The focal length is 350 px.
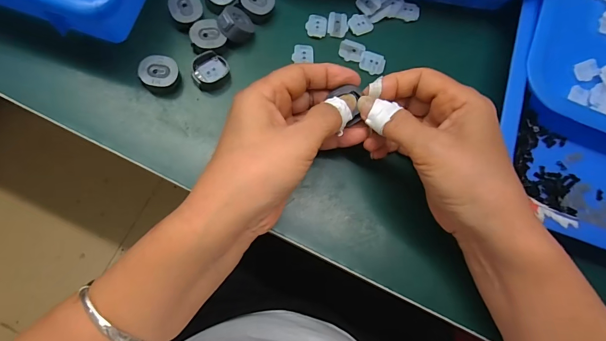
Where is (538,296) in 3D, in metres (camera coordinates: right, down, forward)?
(0.139, 0.075, 0.209)

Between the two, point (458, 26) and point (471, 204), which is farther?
point (458, 26)

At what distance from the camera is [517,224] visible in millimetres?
203

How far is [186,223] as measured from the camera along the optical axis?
199 millimetres

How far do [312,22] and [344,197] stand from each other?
0.152 meters

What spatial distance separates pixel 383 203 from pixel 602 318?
0.499 feet

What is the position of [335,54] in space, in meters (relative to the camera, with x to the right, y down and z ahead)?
(0.028, -0.099, 0.303)

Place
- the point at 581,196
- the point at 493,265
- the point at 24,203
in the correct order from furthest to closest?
the point at 24,203 → the point at 581,196 → the point at 493,265

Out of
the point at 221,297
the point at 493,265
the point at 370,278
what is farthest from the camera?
the point at 221,297

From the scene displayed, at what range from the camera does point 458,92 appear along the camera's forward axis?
22.5cm

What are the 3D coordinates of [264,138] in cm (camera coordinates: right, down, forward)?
(-2.2, -1.8, 20.2)

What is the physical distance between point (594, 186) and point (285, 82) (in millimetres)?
285

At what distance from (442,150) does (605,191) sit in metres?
0.210

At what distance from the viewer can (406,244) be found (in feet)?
0.907

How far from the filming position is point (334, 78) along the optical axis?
0.243 m

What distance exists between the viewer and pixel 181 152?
0.875 feet

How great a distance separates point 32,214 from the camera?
2.987ft

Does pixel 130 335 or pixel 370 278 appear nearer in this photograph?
pixel 130 335

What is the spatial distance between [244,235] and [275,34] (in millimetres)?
176

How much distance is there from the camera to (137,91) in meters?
0.272

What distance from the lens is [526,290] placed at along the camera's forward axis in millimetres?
214

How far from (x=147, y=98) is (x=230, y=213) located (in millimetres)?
135

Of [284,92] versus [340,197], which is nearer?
[284,92]
